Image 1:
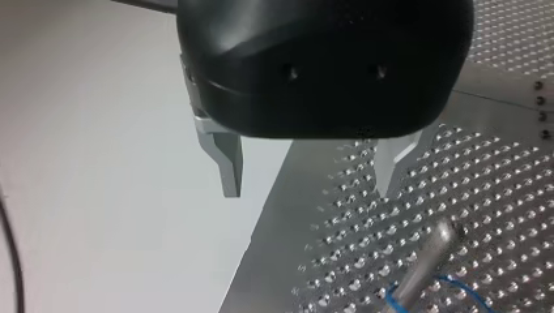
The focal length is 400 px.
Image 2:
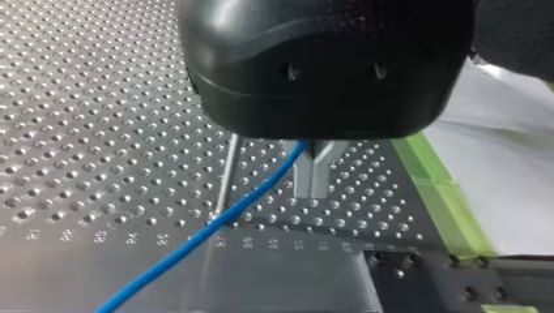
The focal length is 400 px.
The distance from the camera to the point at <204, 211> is 12 inches.
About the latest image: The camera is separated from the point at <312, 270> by 11 inches.
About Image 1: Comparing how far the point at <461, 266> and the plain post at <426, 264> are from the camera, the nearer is the plain post at <426, 264>.
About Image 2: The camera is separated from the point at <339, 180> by 15 inches.
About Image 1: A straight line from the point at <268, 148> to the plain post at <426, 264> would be 11 inches long.
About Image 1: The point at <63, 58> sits 21 inches from the camera.
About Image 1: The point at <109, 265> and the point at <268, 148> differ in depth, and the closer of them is the point at <109, 265>.
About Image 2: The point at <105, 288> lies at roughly 9 inches from the camera.
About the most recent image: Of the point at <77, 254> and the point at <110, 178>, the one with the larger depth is the point at <110, 178>.
